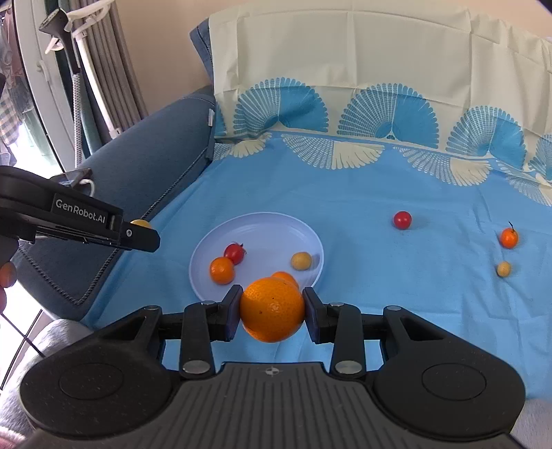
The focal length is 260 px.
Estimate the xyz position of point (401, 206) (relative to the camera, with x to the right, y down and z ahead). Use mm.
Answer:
(236, -47, 435)

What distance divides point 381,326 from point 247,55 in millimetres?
700

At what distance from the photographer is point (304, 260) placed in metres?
0.36

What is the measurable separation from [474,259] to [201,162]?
2.124 feet

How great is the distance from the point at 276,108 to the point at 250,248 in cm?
40.7

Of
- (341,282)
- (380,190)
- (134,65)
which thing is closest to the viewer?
(341,282)

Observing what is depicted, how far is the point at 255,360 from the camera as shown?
276 millimetres

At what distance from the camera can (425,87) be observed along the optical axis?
0.48 metres

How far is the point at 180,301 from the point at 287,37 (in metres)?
0.63

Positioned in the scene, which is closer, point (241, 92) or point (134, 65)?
point (241, 92)

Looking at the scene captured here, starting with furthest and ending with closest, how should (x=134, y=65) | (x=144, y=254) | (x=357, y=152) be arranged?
(x=134, y=65), (x=357, y=152), (x=144, y=254)

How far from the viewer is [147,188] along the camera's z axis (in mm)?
465

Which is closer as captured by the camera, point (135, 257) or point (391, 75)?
point (135, 257)

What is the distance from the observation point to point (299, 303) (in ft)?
0.39

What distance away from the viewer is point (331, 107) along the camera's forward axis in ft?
1.92

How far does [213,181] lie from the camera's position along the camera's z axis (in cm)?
56.1

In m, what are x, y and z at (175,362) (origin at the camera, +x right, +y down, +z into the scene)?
(-0.120, 0.160, 0.271)

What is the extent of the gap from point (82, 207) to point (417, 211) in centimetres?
47.8

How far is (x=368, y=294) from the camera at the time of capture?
32.2cm

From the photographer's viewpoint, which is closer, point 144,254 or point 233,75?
point 144,254

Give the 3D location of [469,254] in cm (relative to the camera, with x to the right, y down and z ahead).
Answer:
(31.8, 3.6, 33.1)

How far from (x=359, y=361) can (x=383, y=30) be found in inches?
26.95

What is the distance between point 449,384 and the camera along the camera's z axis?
43mm
